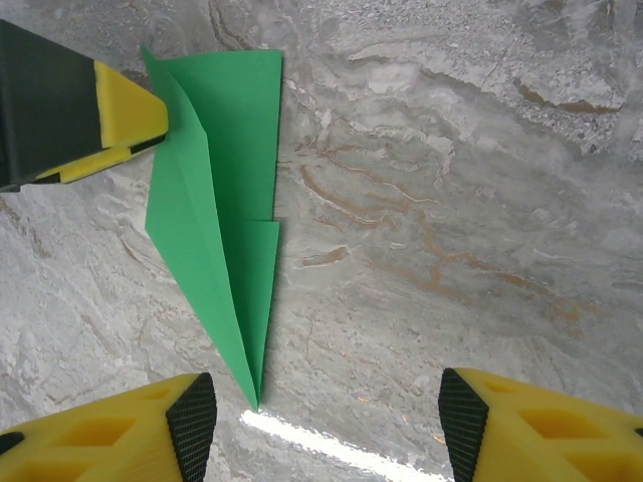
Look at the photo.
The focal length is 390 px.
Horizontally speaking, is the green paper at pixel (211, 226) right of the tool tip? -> No
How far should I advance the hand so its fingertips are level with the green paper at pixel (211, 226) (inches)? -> About 4.3 in
